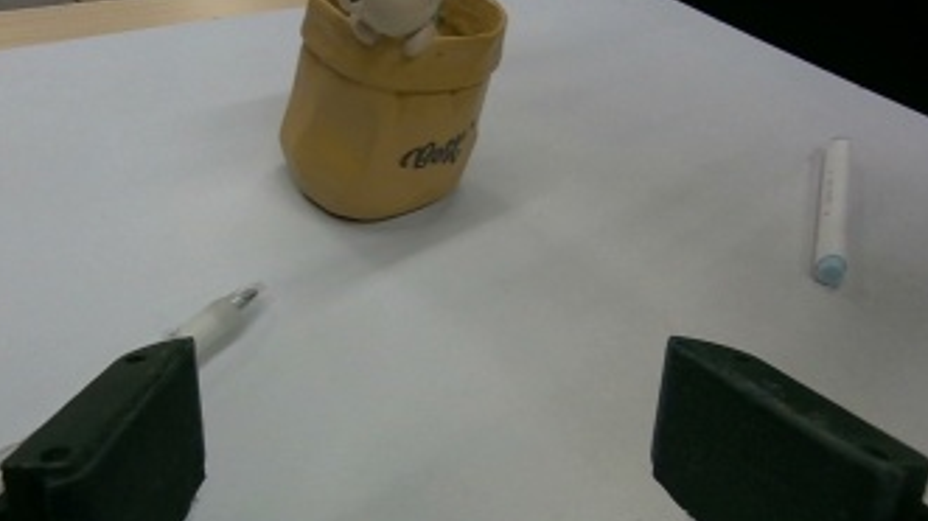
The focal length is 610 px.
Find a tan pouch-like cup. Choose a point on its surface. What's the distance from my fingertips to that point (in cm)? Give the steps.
Where the fingertips would meet: at (433, 368), depth ~ 11.4 cm
Tan pouch-like cup: at (382, 110), depth ~ 22.1 cm
Ahead = object depth - fingertip depth = 22.1 - 11.4 = 10.7 cm
Right of the fingertips ~ -0.9 cm
Down from the fingertips ~ -8.7 cm
Distance = sqrt(ahead**2 + right**2 + down**2) = sqrt(10.7**2 + (-0.9)**2 + (-8.7)**2) = 13.8 cm
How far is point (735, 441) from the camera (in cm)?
8.1
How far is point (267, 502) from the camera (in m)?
0.17
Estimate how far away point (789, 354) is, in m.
0.24
